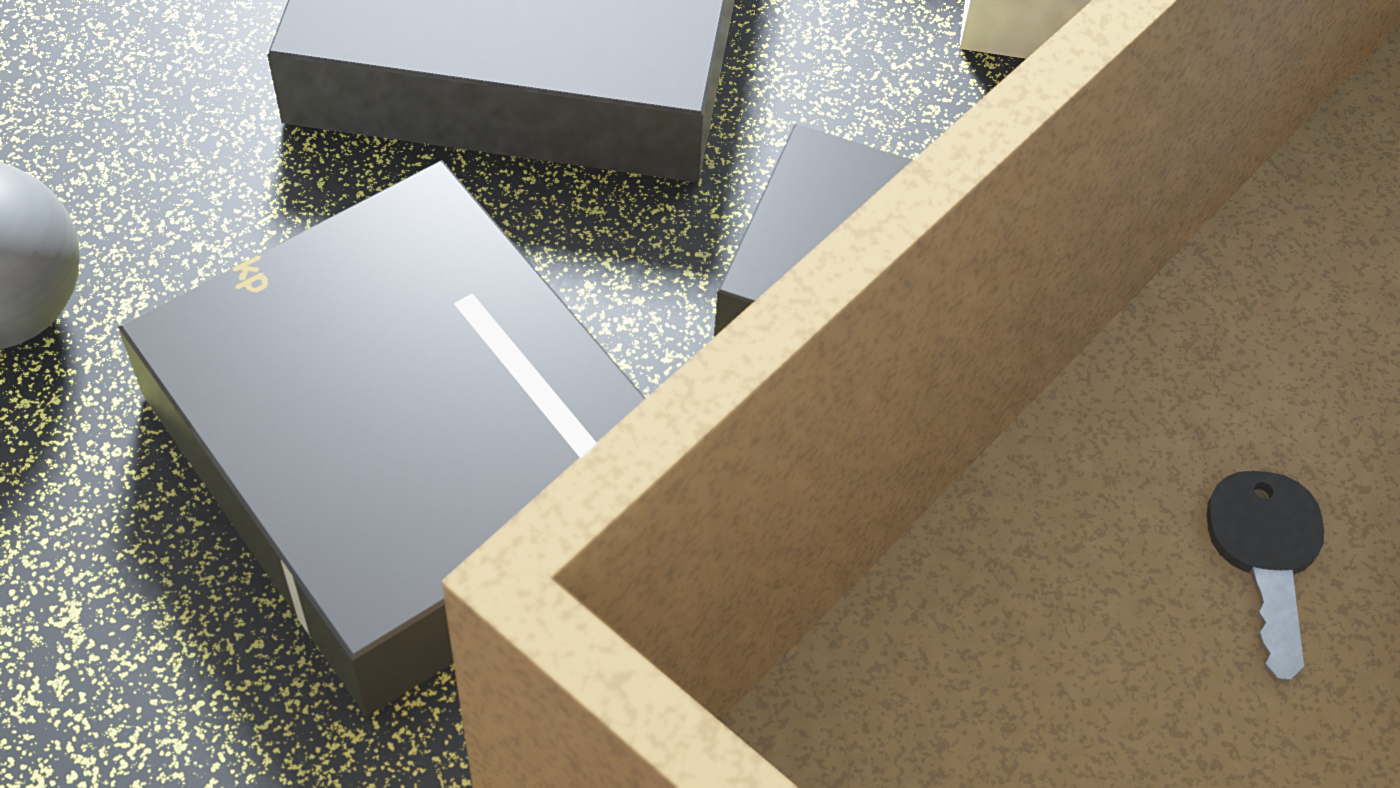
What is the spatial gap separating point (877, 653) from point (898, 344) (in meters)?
0.089

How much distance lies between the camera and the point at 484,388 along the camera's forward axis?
37.6 centimetres

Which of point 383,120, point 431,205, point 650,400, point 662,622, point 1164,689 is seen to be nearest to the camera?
point 650,400

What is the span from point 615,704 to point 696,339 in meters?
0.186

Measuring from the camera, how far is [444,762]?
36.1cm

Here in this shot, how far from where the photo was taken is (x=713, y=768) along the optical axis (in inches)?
9.24

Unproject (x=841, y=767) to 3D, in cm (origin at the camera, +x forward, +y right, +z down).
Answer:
(36.0, 2.7, 7.1)

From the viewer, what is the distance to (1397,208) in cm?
44.3

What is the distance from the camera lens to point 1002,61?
46.7 centimetres

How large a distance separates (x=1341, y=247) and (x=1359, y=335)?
0.081 ft

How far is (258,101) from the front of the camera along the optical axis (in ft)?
1.477

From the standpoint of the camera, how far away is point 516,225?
433 mm

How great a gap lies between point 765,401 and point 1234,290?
192 mm

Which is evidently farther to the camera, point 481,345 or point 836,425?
point 481,345

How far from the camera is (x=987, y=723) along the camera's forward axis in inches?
14.43

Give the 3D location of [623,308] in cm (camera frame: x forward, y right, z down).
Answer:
(42.1, -1.7, -1.9)

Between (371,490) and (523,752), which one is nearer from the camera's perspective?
(523,752)

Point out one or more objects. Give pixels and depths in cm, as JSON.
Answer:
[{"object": "key", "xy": [1269, 553], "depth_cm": 38.7}]
